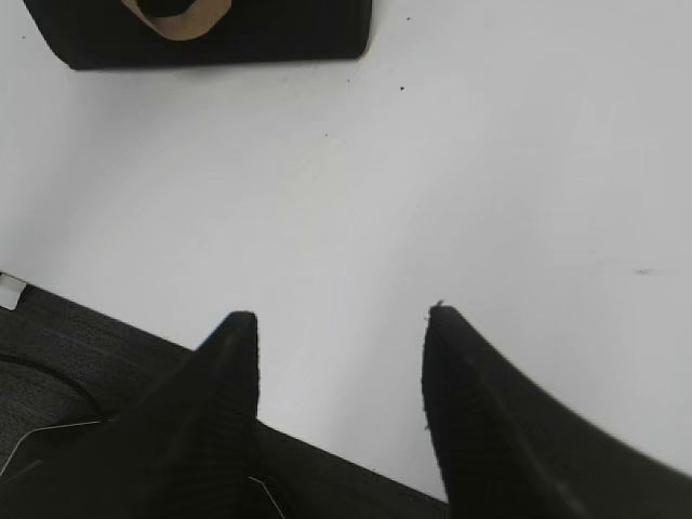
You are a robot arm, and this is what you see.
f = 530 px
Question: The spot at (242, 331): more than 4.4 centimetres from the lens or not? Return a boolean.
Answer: true

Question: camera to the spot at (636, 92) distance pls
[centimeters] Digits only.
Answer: 39.9

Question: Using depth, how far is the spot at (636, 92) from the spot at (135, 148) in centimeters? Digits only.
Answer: 37.5

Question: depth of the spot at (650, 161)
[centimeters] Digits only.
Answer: 37.8

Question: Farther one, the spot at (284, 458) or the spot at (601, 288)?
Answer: spot at (284, 458)

